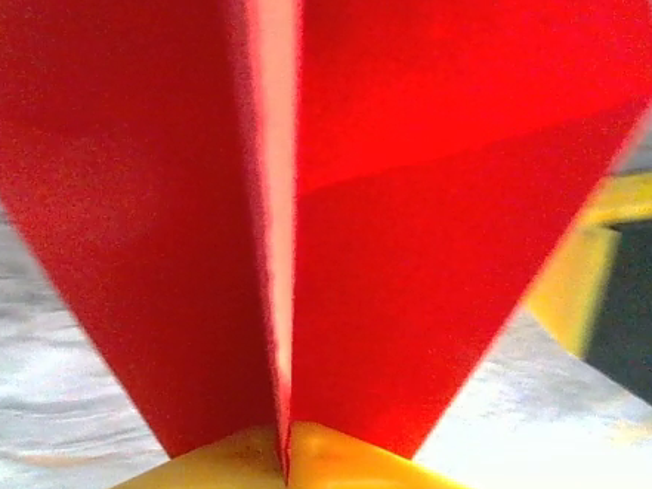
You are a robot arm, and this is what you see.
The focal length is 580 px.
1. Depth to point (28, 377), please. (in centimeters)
roughly 13 cm
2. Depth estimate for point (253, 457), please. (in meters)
roughly 0.08 m
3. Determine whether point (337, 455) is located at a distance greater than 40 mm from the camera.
yes
